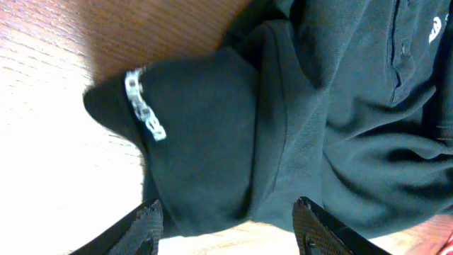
If the robot kept only the left half of the image, would the button placket located at (400, 49) still be visible? Answer in JSON. -> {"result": "no"}
If one arm comes in from the left edge of the photo and another from the right, which arm is nearer to the cloth located at (340, 127), left or right? Answer in JSON. -> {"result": "right"}
If this photo were rotated 180 degrees, would the cloth located at (340, 127) end up right of centre? Answer in JSON. -> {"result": "no"}
